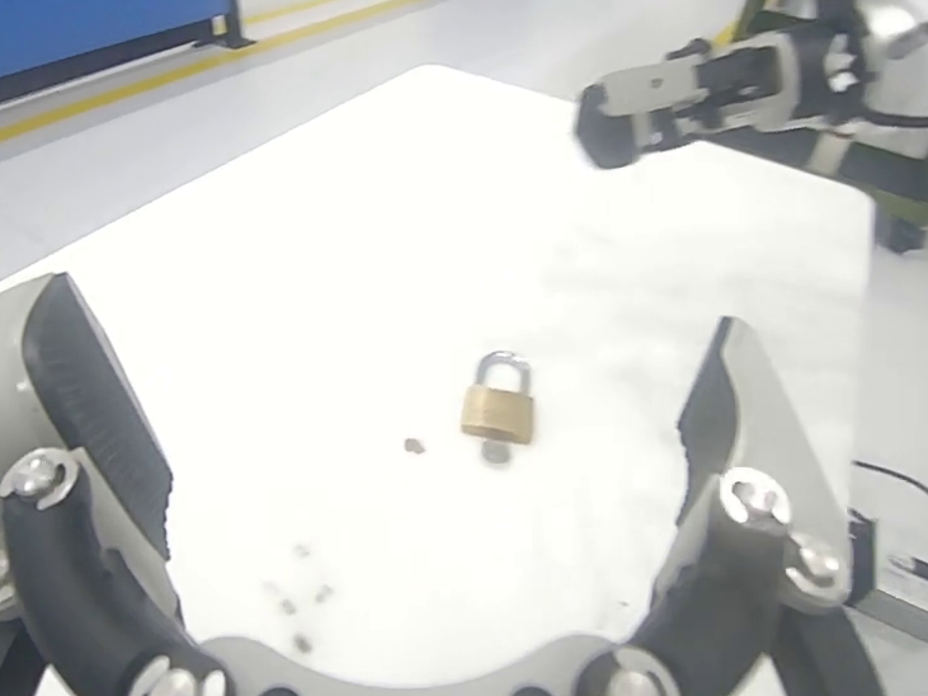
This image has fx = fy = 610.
The real width of the brass padlock at pixel x=490, y=412 is roughly 4 cm.
In this image, the depth of the brass padlock at pixel x=490, y=412 is roughly 39 cm.
